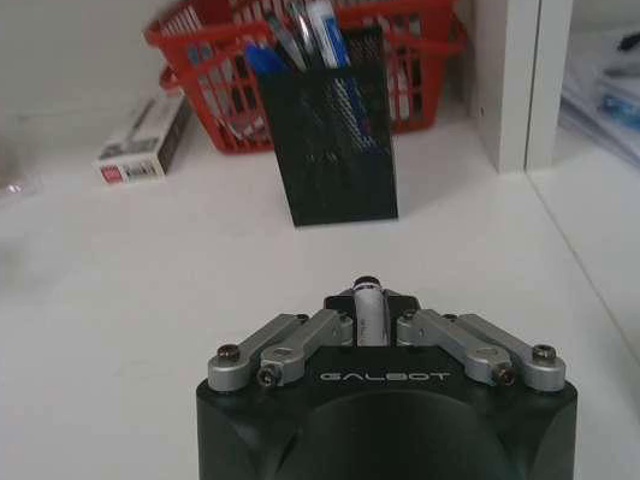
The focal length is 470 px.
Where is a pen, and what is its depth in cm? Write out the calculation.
Position in the image: (368, 316)
Opposite edges: (355, 312), (388, 310)
Size in pixels = sqrt((388 - 355)**2 + (312 - 310)**2) = 33 px
Actual size ~ 1.3 cm
Depth = focal length * actual size / size in pixels = 470 * 1.3 / 33 = 18.5 cm
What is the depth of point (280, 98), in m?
0.264
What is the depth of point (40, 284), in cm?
30.8
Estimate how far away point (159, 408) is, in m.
0.223
